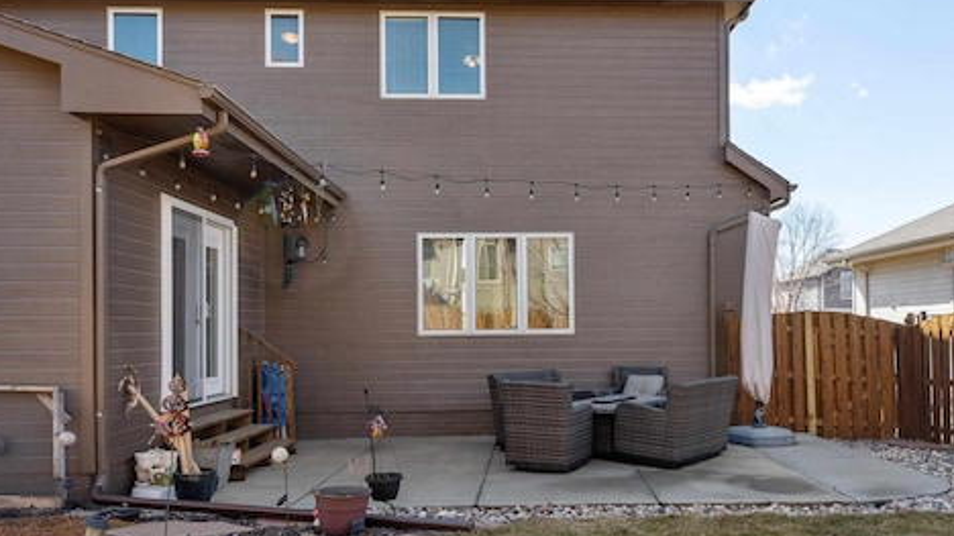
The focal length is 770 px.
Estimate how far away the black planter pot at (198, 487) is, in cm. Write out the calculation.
Endpoints: (174, 485), (216, 485)
Physical span ≈ 30.1 cm
Apparent span = 216 − 174 = 42 px
Distance from the camera = focal length × physical span / apparent span = 770 × 30.1 / 42 = 551.8 cm
